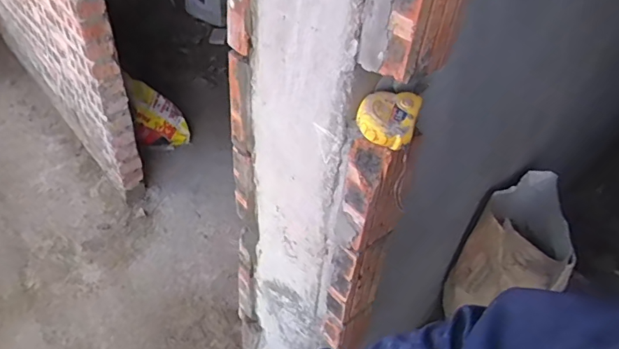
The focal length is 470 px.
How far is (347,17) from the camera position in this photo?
22.06 inches

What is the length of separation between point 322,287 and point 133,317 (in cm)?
95.5

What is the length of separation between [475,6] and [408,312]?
960 mm

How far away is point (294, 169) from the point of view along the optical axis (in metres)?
0.805

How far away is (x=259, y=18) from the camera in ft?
2.298

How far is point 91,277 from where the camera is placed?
5.620ft

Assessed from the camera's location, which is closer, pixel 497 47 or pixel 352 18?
pixel 352 18

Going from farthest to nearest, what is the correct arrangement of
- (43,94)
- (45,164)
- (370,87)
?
(43,94) → (45,164) → (370,87)

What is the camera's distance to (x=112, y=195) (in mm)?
1991

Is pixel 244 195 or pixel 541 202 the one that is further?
pixel 541 202

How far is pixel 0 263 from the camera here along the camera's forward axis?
1.754m

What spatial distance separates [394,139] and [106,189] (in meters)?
1.747

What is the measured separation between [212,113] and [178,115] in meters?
0.196

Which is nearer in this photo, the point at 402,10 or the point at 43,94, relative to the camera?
the point at 402,10

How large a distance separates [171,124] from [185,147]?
0.129 meters

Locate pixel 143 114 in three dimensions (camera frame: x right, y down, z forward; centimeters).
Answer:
(-77.2, -27.7, 215.7)

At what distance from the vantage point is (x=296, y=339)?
3.627ft

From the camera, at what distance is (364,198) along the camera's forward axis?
681 millimetres

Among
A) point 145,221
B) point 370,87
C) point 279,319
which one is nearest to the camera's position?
point 370,87

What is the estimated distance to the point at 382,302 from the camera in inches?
55.09

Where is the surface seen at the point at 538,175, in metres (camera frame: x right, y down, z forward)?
(0.629, 0.003, 1.298)

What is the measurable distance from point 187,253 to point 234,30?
1257 millimetres

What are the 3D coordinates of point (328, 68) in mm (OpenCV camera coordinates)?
(25, -141, 623)
